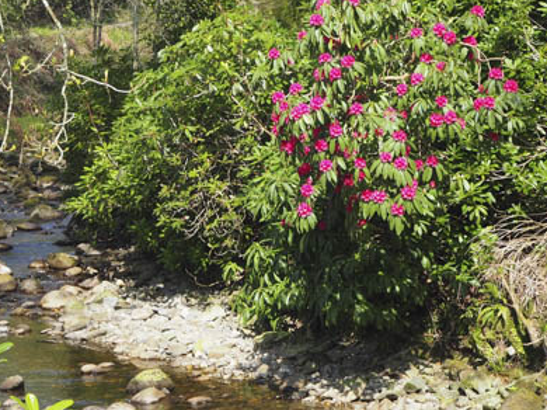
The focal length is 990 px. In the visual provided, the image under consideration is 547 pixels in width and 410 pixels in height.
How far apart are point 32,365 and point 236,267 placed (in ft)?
8.83

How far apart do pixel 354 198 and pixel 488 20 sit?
2429 mm

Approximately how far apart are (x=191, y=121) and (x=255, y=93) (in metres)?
2.00

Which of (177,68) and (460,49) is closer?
(460,49)

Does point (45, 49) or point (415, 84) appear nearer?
point (415, 84)

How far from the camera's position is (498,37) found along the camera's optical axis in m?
9.73

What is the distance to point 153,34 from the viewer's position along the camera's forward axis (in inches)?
663

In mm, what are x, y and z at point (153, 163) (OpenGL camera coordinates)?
(-1577, 545, -12958)

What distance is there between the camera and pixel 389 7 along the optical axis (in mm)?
9020

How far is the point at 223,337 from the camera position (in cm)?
1194

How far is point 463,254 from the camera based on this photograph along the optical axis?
9.64 meters

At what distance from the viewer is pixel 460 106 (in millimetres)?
9016

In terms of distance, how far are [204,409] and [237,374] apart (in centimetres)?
111

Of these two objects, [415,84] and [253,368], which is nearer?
[415,84]

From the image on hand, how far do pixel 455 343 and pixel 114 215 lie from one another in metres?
7.58

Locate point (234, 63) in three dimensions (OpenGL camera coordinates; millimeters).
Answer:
(-470, 1696, -11993)

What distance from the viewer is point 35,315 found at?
13740 mm

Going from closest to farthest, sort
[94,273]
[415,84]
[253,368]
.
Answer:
[415,84], [253,368], [94,273]

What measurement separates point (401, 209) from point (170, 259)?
17.6 feet

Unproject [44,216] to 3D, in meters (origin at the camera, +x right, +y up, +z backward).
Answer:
(-4.72, -0.24, -20.12)

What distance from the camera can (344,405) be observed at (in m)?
9.78

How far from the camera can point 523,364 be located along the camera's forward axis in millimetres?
9218

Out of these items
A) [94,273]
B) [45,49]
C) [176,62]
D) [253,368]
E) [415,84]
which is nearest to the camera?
[415,84]
